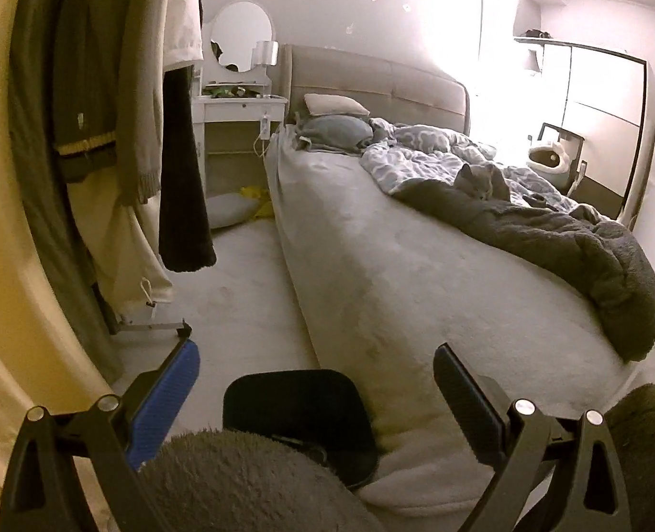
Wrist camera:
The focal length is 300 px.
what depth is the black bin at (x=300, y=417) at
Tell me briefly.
About 53.9 centimetres.

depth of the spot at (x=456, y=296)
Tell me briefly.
The depth is 44.0 centimetres.

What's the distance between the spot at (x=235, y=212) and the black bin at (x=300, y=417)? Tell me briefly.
About 118.1 centimetres.

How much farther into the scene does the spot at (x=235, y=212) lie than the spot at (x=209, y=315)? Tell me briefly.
The gap is 53.2 centimetres.

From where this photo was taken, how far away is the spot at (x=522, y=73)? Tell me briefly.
Maybe 186.9 centimetres.

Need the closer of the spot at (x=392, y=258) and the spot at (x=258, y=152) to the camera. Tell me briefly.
Looks like the spot at (x=392, y=258).

